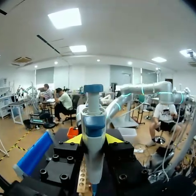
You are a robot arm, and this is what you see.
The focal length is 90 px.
Operator: What depth would a depth sensor at the camera report for the spot at pixel [29, 44]?
Robot: 1.59 m or so.
Operator: Let me know the depth of the spot at pixel [49, 76].
Robot: It's 5.18 m away.
Operator: Does the spot at pixel [29, 138] appear deeper in the image than the spot at pixel [81, 87]?
Robot: No
Operator: Which object lies further away from the lens, the spot at pixel [141, 51] or the spot at pixel [151, 39]?
Robot: That would be the spot at pixel [141, 51].
Operator: I need to know if the spot at pixel [29, 75] is closer than 8 m to the camera.
Robot: Yes
